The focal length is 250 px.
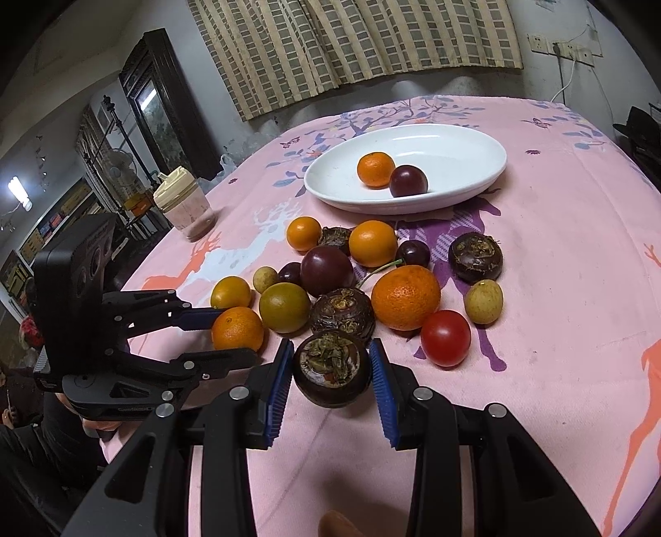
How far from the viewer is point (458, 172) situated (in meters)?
0.25

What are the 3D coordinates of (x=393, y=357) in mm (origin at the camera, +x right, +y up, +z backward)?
(38, -47, -148)

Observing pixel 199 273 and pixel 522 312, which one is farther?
pixel 199 273

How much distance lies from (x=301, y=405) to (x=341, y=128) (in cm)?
58.6

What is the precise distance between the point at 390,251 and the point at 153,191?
8.049ft

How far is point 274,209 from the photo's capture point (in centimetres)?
35.1

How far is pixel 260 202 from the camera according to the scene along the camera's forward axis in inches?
15.28

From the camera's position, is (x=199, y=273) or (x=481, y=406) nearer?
(x=481, y=406)

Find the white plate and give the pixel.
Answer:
[487, 174]

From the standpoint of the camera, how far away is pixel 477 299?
13.1 centimetres

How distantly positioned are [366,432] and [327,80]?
1.11m

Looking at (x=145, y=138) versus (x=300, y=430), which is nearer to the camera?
(x=300, y=430)

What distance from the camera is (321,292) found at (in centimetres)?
18.4

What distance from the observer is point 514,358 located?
0.372ft

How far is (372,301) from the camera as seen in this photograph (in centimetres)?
15.8

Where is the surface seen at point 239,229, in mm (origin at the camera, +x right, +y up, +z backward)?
(-136, 76, -350)

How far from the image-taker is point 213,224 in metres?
0.42

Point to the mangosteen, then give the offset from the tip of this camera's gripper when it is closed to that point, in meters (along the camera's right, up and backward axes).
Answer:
[332, 369], offset (-0.001, -0.001, 0.024)

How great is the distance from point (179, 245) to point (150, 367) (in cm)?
36.5
